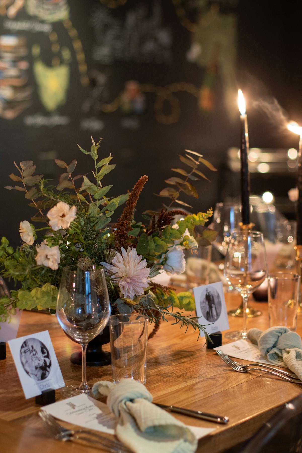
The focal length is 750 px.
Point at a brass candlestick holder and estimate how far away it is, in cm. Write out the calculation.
Pixel: (248, 308)
Opposite edges: (247, 316), (249, 223)
Apparent size = √((249 − 247)² + (316 − 223)²) = 93 px
Real size ≈ 20.2 cm
Distance = focal length × real size / apparent size = 750 × 20.2 / 93 = 162.9 cm
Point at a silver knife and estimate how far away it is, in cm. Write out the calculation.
Pixel: (194, 413)
Opposite edges: (153, 403), (227, 421)
Apparent size = √((227 − 153)² + (421 − 403)²) = 76 px
Real size ≈ 10.4 cm
Distance = focal length × real size / apparent size = 750 × 10.4 / 76 = 102.6 cm
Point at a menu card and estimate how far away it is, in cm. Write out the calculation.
Pixel: (95, 415)
Opposite edges: (42, 407), (212, 430)
Apparent size = √((212 − 42)² + (430 − 407)²) = 172 px
Real size ≈ 23.4 cm
Distance = focal length × real size / apparent size = 750 × 23.4 / 172 = 102.0 cm
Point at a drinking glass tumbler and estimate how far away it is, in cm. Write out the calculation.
Pixel: (129, 346)
Opposite edges: (128, 314), (130, 377)
Apparent size = √((130 − 128)² + (377 − 314)²) = 63 px
Real size ≈ 9.3 cm
Distance = focal length × real size / apparent size = 750 × 9.3 / 63 = 110.7 cm
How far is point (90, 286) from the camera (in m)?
1.062
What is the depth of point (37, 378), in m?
1.075
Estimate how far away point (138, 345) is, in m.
1.117
